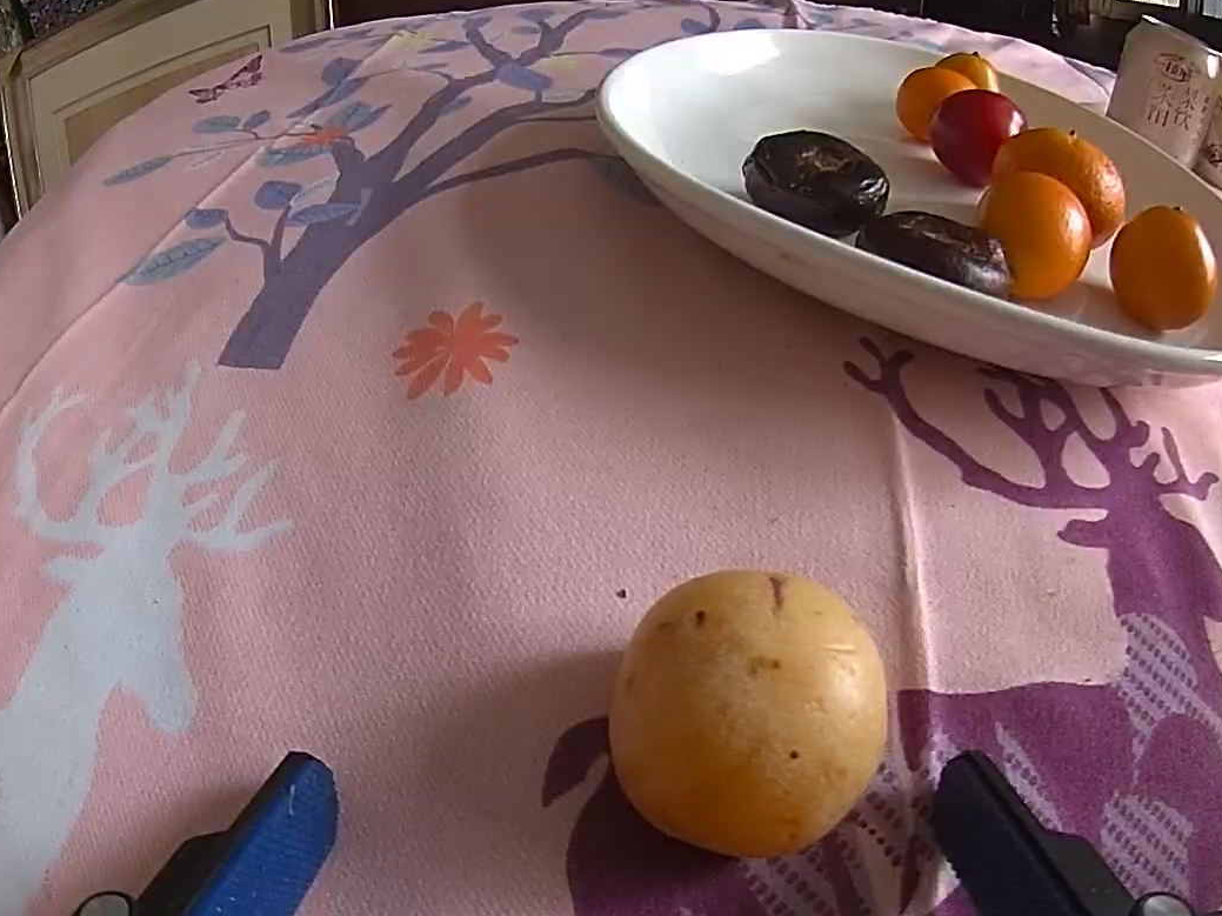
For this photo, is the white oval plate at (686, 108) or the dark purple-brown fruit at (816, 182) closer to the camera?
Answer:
The dark purple-brown fruit.
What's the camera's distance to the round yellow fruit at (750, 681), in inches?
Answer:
~4 in.
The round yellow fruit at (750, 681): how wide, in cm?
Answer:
~4 cm.
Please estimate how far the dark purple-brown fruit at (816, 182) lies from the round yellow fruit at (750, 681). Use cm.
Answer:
~15 cm.
